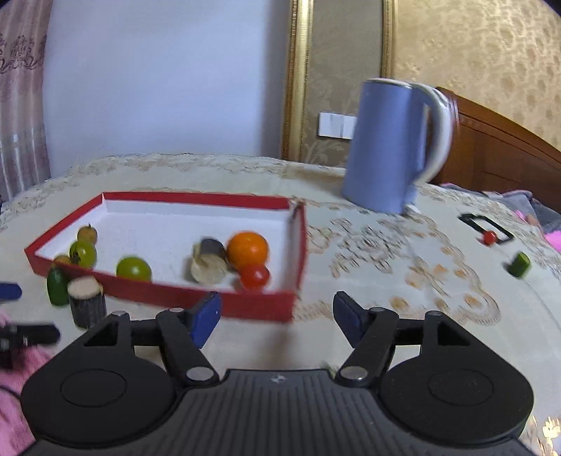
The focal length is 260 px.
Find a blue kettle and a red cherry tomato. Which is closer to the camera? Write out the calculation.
Blue kettle: pixel (392, 147), depth ≈ 37.9 cm
Red cherry tomato: pixel (254, 275), depth ≈ 22.3 cm
Depths: 22.3 < 37.9
Closer: red cherry tomato
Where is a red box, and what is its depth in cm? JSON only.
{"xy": [168, 296], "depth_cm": 18.8}
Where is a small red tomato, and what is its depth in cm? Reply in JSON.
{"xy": [489, 237], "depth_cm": 33.0}
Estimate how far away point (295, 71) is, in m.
0.777
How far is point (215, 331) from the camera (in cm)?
19.0
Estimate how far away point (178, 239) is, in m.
0.303
